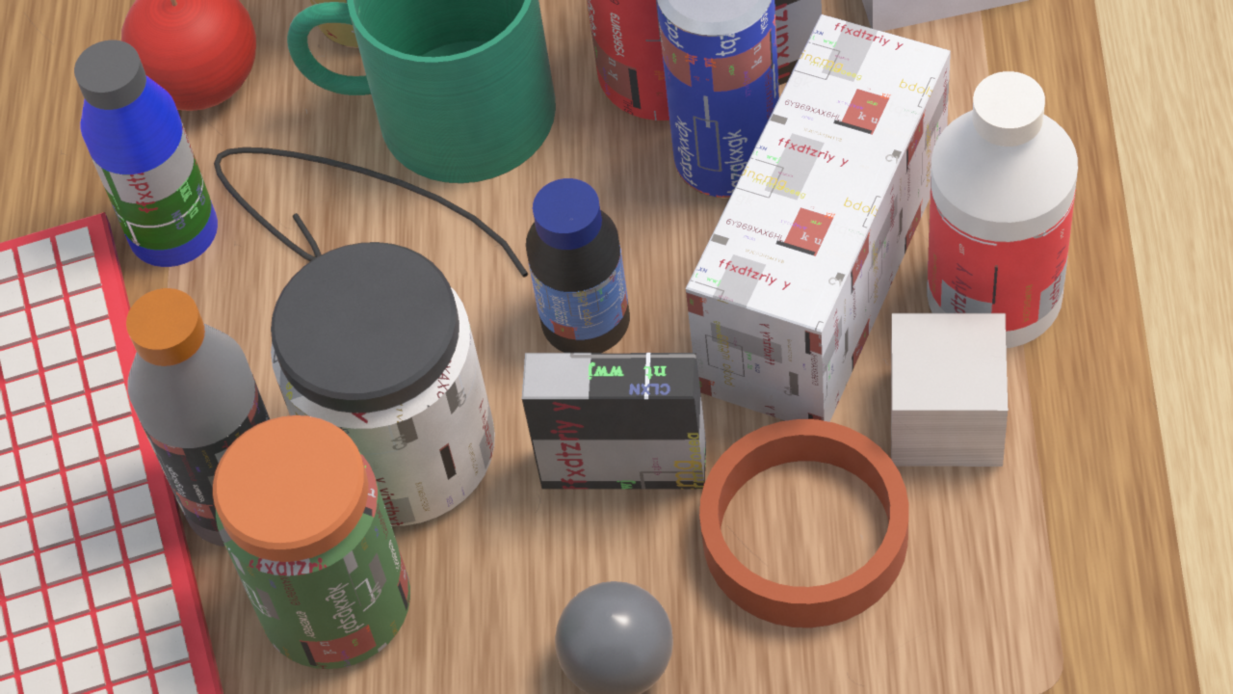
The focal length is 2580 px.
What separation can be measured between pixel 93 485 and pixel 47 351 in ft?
0.262

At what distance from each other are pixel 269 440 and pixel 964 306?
0.327 m

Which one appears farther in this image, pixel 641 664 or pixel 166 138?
pixel 166 138

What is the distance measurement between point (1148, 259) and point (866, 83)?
0.926m

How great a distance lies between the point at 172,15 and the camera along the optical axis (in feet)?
4.157

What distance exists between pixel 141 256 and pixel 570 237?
0.802ft

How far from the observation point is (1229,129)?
6.911ft

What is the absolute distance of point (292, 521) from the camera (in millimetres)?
1047

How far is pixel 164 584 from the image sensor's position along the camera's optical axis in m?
1.151

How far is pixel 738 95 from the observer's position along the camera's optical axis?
1.184 metres

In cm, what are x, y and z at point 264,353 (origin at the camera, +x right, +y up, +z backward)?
(-16.8, -0.3, -123.2)

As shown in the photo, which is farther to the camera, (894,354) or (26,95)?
(26,95)

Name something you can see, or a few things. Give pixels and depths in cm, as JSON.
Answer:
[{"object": "jar", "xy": [311, 542], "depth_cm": 104.4}]

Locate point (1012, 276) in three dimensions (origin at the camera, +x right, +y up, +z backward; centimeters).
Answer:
(17.7, 3.2, -114.7)

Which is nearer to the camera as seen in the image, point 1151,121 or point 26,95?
point 26,95

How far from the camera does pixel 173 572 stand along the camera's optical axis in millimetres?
1158

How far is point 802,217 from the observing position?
1.139 meters

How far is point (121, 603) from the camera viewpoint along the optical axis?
1.151 m
